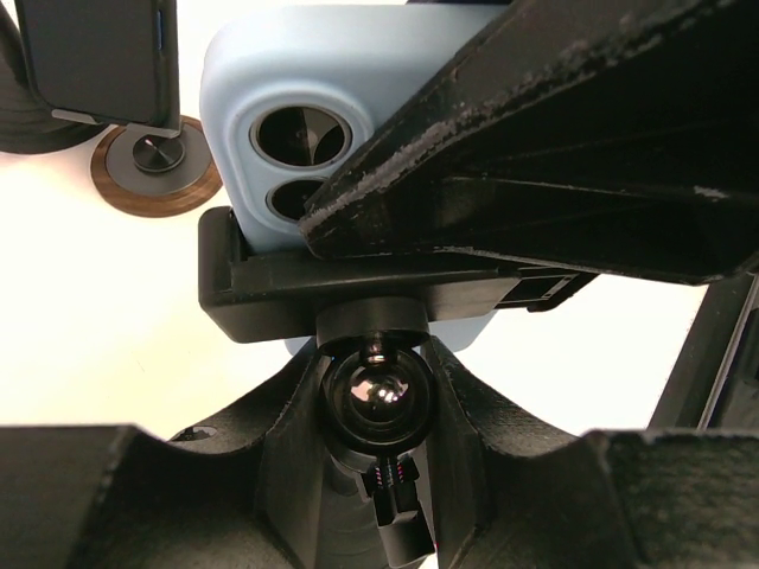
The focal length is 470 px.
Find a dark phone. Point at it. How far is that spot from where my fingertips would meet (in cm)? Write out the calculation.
Where the fingertips would meet: pixel (376, 345), depth ~ 14.9 cm
Dark phone: pixel (101, 56), depth ~ 24.9 cm
Forward = object depth - fingertip depth = 24.9 - 14.9 = 10.0 cm
Right of the fingertips ~ -15.0 cm
Down from the fingertips ~ -14.5 cm
Straight-line distance = sqrt(forward**2 + right**2 + down**2) = sqrt(10.0**2 + (-15.0)**2 + (-14.5)**2) = 23.1 cm
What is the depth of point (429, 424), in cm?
7.8
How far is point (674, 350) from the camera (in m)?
0.322
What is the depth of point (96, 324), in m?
0.277
